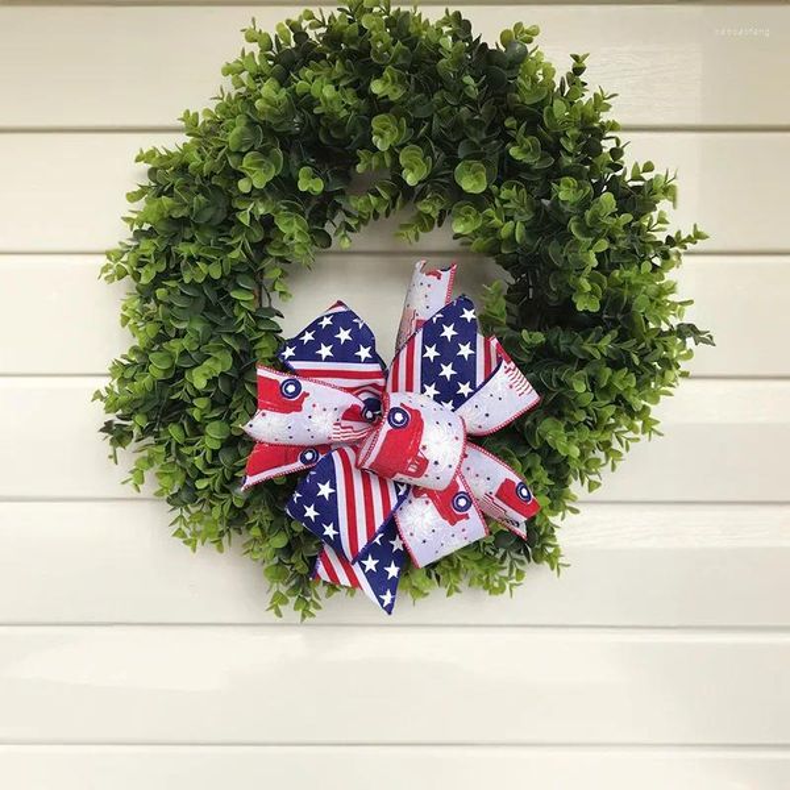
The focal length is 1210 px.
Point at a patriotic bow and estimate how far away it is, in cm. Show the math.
Pixel: (393, 437)
Opposite edges: (356, 585), (432, 271)
Size in the image = √((432 − 356)² + (585 − 271)²) = 323 px
Physical size ≈ 21.5 cm
Distance from the camera = focal length × physical size / size in the image = 1210 × 21.5 / 323 = 80.5 cm
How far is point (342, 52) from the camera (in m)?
0.808
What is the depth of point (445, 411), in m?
0.796
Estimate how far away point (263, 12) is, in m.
0.873
